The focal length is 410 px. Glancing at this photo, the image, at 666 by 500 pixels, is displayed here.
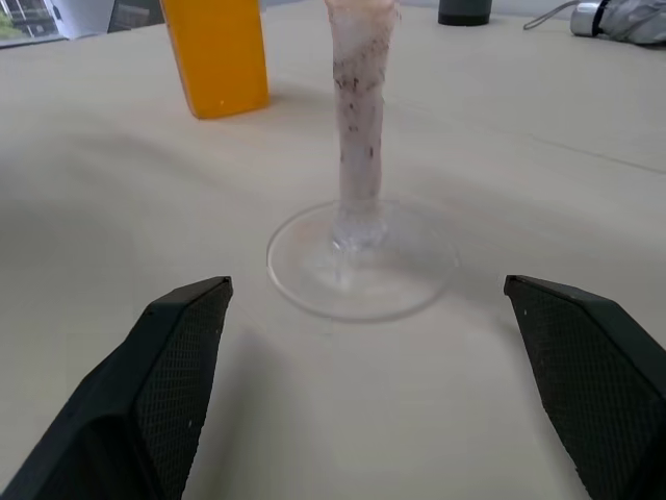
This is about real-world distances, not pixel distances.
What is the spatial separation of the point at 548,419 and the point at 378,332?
0.050m

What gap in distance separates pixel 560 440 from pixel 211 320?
7.5 cm

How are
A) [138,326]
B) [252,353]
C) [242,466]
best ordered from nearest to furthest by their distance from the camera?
1. [138,326]
2. [242,466]
3. [252,353]

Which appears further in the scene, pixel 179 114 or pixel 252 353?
pixel 179 114

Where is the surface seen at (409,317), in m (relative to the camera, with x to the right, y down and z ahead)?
(0.026, 0.021, 0.131)

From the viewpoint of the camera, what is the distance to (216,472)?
0.091 metres

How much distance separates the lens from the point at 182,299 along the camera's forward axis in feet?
0.260

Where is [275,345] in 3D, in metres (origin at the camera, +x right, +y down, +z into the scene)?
(-0.016, 0.028, 0.124)

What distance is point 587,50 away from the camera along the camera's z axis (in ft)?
1.284

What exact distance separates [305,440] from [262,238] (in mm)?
89

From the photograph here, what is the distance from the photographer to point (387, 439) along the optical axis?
9.8 cm

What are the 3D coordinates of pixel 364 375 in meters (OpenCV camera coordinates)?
(0.010, 0.035, 0.114)

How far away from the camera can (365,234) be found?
15.6 centimetres

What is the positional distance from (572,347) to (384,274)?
0.250ft

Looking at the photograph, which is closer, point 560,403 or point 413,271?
point 560,403

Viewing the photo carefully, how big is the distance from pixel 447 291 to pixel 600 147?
0.155 metres

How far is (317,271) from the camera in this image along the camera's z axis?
150 millimetres

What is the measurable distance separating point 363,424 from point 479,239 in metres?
0.091

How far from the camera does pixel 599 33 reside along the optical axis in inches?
16.81

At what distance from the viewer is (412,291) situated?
14.0cm

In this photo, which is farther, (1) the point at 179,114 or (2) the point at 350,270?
(1) the point at 179,114

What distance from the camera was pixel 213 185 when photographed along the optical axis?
8.11 inches

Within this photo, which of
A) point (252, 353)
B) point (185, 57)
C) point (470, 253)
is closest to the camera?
point (252, 353)
